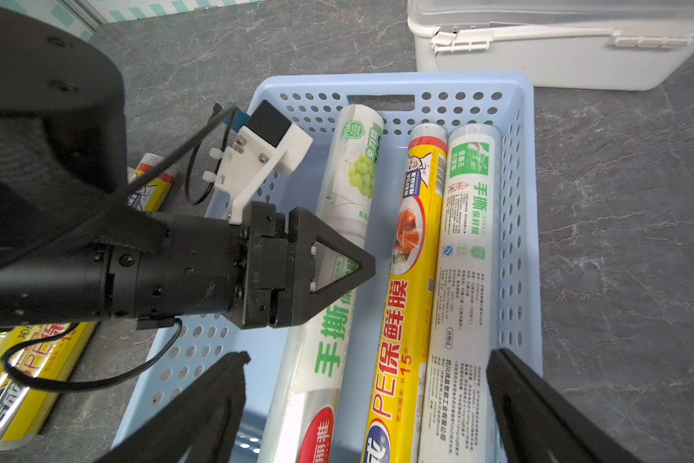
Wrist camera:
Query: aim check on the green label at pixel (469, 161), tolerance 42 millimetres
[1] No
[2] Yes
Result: 1
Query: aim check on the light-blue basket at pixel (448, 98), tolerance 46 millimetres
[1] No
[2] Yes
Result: 1
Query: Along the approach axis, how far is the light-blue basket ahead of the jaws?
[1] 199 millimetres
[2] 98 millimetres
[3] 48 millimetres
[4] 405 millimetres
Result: 1
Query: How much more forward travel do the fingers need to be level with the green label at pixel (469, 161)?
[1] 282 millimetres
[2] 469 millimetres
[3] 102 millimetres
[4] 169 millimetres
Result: 4
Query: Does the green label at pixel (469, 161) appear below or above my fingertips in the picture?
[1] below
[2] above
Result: 2
